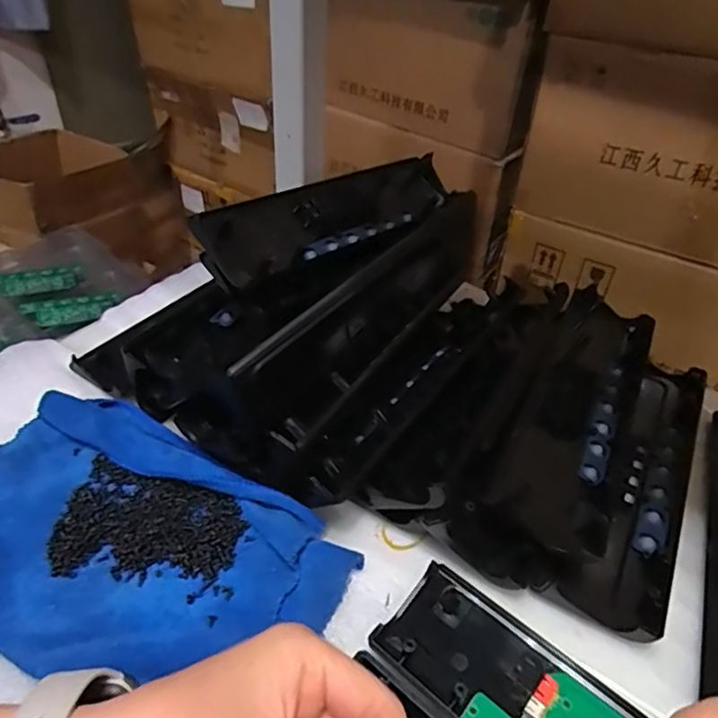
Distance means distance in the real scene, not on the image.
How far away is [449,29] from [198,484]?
118.0 centimetres

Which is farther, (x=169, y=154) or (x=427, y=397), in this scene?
(x=169, y=154)

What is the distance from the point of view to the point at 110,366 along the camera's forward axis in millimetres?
463

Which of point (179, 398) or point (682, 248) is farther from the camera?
point (682, 248)

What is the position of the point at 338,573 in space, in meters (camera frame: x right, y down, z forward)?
(-0.012, 0.123, 0.333)

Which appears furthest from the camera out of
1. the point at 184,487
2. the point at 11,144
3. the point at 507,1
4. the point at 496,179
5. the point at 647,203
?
the point at 11,144

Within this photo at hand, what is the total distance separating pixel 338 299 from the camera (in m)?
0.358

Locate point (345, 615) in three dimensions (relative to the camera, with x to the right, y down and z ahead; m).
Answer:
(-0.007, 0.141, 0.321)

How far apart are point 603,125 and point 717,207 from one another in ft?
0.663

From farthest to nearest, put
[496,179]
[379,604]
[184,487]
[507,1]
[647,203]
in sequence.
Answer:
[496,179] → [507,1] → [647,203] → [184,487] → [379,604]

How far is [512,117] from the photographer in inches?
44.02

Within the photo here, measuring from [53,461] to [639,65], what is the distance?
0.855m

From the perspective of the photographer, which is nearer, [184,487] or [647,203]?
[184,487]

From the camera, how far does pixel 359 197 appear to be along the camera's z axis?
0.467m

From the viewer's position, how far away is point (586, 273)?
3.262 ft

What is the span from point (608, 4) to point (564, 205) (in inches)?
11.35

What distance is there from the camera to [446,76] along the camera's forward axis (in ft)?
4.301

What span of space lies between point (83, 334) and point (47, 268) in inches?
17.77

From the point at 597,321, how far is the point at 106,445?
38.5 centimetres

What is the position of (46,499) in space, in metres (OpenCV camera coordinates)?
(-0.192, 0.086, 0.357)

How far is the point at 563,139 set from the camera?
89.6 centimetres

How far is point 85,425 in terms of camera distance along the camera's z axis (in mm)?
398

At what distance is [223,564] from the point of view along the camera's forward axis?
1.098 ft
